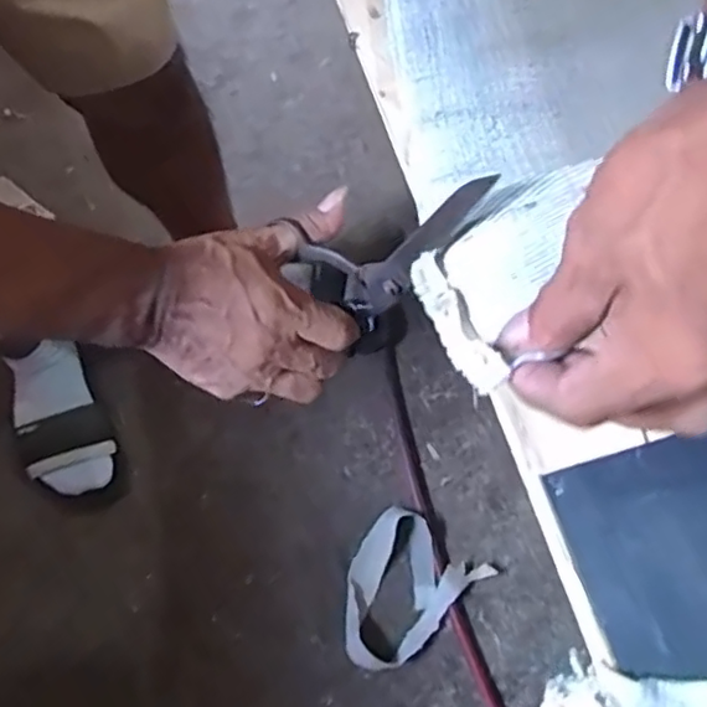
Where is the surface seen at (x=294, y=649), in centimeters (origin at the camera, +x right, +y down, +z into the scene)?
(-6.9, 34.9, 84.2)

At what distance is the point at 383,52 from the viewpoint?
0.505 meters

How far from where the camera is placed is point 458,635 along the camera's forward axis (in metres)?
0.851

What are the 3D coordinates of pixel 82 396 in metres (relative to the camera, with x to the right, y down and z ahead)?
(-0.341, 0.054, 0.900)

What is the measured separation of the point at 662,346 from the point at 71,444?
837 millimetres

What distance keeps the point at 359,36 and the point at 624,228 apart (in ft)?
1.178

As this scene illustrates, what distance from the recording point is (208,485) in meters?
0.913

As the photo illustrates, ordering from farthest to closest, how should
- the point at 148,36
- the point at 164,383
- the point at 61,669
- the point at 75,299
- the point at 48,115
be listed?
the point at 48,115 → the point at 164,383 → the point at 61,669 → the point at 148,36 → the point at 75,299

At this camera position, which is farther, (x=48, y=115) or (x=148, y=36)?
(x=48, y=115)

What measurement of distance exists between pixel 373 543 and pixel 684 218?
0.735 meters

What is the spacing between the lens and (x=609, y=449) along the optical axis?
39.8 cm

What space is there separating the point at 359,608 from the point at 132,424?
0.368m

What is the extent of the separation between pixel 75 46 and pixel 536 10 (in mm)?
350

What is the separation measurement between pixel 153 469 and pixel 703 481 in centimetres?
68.9

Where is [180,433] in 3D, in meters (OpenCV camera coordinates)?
(-0.224, 0.104, 0.927)

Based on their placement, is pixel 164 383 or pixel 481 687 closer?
pixel 481 687

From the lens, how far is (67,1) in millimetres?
527

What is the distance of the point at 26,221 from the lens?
0.360 metres

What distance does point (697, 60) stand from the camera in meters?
0.200

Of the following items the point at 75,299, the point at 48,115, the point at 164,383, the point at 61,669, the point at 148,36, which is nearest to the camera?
the point at 75,299

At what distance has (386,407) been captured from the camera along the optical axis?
95.0 cm

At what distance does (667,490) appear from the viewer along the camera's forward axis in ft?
1.275

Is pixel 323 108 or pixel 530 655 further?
pixel 323 108
